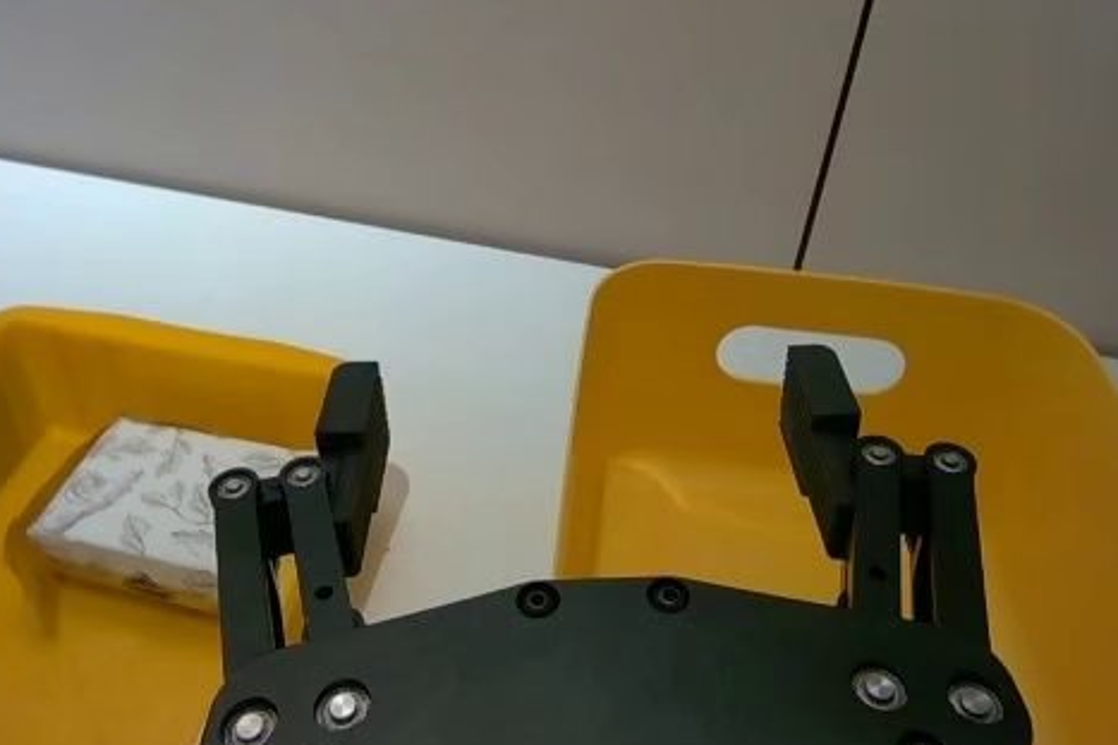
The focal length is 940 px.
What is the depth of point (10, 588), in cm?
37.5
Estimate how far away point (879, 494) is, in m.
0.15
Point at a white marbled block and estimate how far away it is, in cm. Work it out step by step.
Location: (130, 518)
Endpoints: (137, 590), (180, 430)
Apparent span = √((180 − 137)² + (590 − 430)²) = 166 px
Real span ≈ 6.6 cm
Depth = focal length × real span / apparent span = 940 × 6.6 / 166 = 37.4 cm
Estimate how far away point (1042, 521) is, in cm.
38.5
